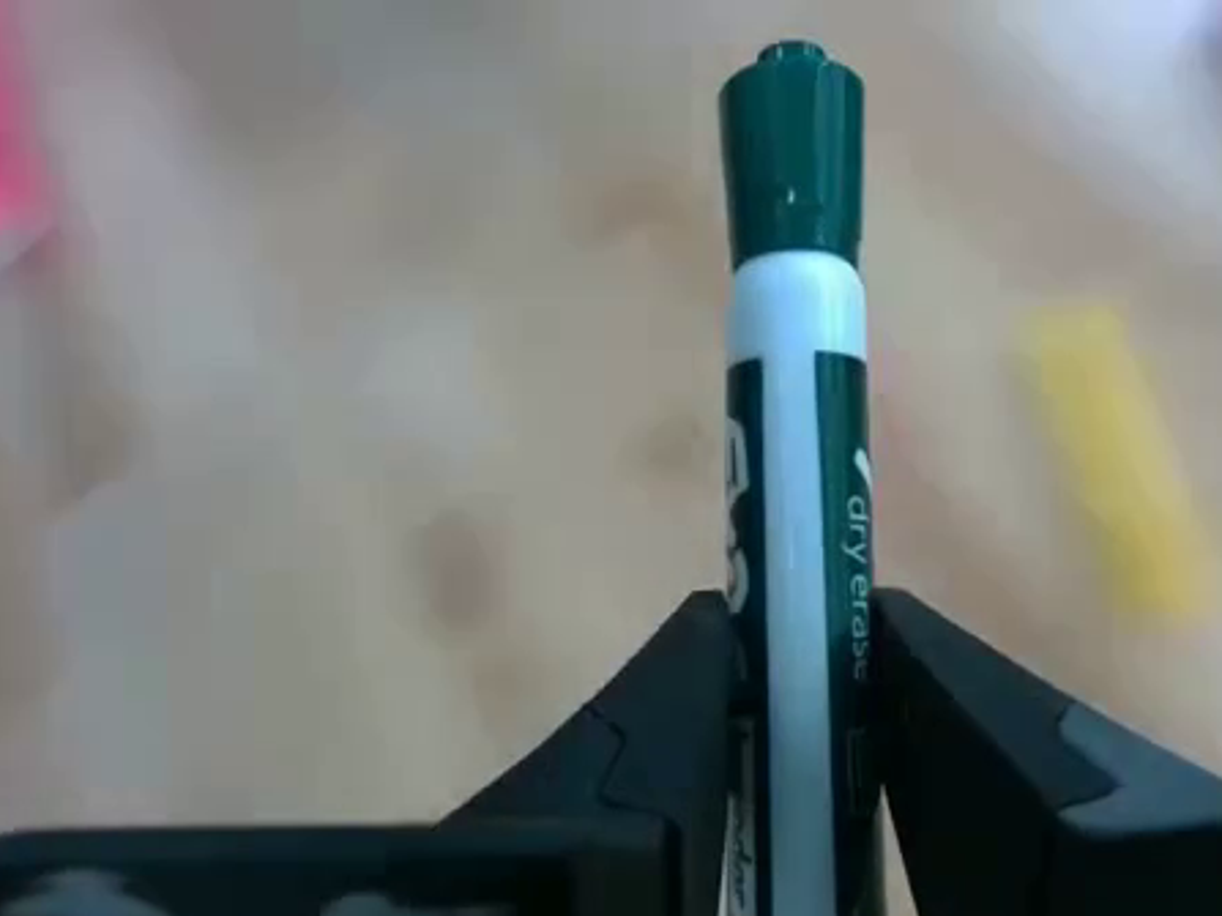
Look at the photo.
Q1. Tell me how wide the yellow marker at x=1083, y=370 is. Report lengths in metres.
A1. About 0.026 metres across.

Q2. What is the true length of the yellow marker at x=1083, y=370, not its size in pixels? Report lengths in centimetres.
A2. I make the yellow marker at x=1083, y=370 about 8.4 centimetres.

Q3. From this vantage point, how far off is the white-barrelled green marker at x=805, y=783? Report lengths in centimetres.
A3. The white-barrelled green marker at x=805, y=783 sits about 9.0 centimetres away.

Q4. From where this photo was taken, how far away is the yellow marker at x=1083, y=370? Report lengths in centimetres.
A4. Around 22.7 centimetres.

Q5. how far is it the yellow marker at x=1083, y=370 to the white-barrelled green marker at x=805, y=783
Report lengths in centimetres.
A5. It comes to 17.1 centimetres.

